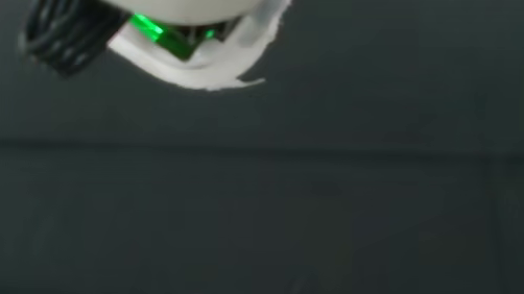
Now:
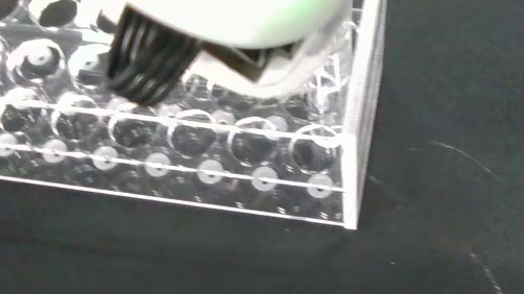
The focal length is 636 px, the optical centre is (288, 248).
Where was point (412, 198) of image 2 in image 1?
out of view
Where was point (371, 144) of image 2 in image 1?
out of view
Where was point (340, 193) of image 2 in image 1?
out of view
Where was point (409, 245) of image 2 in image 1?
out of view
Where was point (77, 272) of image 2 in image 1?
out of view
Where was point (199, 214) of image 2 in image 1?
out of view
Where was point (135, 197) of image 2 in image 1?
out of view
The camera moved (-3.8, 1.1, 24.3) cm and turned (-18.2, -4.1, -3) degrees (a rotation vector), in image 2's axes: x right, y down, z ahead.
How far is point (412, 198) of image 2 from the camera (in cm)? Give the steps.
Match in image 1: out of view, so can't triangulate
Depth ≈ 26.4 cm
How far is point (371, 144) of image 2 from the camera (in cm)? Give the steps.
Match in image 1: out of view, so can't triangulate
Depth ≈ 27.5 cm
